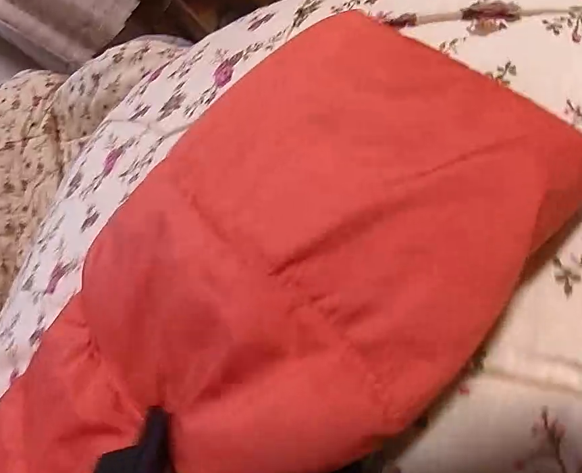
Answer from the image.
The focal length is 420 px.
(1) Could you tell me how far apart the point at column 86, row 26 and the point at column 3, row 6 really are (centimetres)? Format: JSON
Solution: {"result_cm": 26.2}
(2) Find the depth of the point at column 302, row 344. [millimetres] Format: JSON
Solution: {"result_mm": 84}
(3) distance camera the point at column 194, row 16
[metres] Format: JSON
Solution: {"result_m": 1.206}
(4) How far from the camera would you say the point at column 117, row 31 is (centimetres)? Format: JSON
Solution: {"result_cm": 103.8}
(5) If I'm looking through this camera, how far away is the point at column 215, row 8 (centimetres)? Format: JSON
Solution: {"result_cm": 121.6}
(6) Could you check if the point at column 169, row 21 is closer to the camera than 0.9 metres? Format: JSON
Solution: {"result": false}
